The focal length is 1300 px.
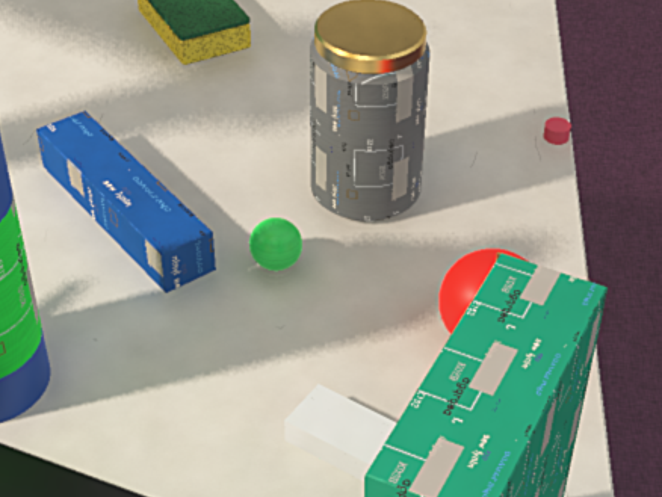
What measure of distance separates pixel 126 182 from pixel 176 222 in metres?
0.063

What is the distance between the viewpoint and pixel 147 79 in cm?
117.5

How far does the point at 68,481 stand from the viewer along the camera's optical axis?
32.33 inches

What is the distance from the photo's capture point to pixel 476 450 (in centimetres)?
56.6

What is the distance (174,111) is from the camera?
3.738 feet

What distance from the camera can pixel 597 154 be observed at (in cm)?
227.1

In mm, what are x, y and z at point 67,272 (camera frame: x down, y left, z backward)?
(18, 195, -984)

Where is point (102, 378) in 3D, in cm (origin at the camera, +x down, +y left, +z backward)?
(9.0, 15.7, -90.4)

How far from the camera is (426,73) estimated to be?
968mm

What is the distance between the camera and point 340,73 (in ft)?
3.098

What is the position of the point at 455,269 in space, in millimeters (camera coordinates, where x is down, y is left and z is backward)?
(15, -87, -901)

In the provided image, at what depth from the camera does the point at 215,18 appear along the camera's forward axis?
119.1 cm

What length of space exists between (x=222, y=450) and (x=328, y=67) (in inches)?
11.35

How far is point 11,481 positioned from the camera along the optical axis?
0.821 metres
